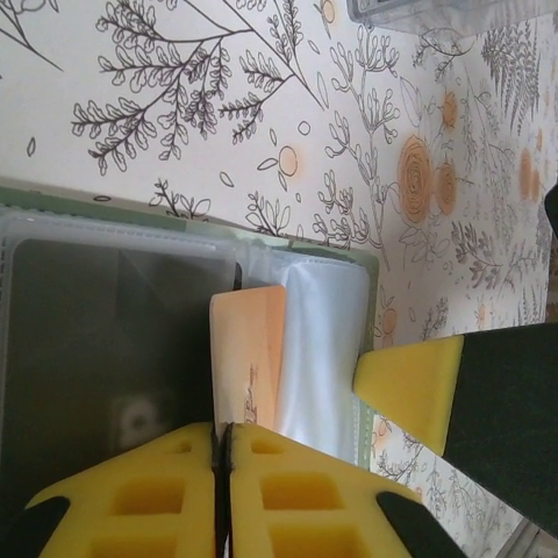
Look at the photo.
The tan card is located 30 mm from the end effector's fingertips.
